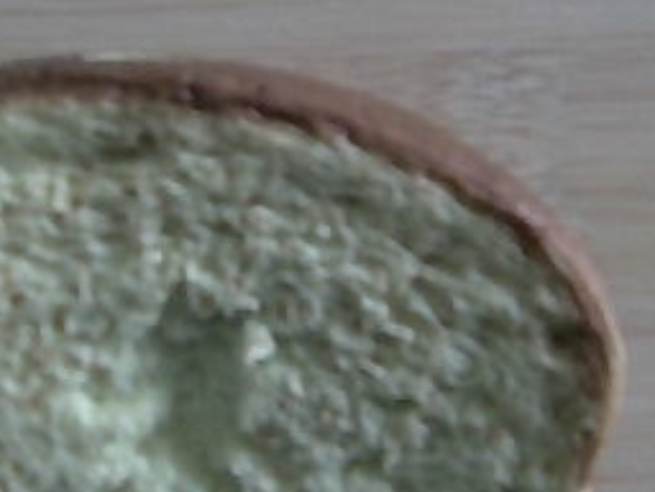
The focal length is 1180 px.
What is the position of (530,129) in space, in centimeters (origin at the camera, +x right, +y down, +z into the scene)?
(2.6, -1.5, 15.4)

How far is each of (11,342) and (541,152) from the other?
7.1 centimetres

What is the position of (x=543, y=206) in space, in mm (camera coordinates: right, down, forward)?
(27, -5, 147)

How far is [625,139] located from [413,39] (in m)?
0.030

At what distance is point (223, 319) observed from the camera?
14.3 centimetres

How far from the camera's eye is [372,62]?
0.506 ft

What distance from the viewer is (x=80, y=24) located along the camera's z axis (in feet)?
0.516

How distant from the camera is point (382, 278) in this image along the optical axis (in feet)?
0.458

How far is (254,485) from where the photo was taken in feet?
0.483

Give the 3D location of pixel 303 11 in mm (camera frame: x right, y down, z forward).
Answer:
(-3, -31, 154)

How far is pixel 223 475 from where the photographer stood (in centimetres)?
14.8

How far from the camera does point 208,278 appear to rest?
0.142 m

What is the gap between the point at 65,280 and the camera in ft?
0.470

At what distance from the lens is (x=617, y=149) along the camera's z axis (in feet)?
0.502
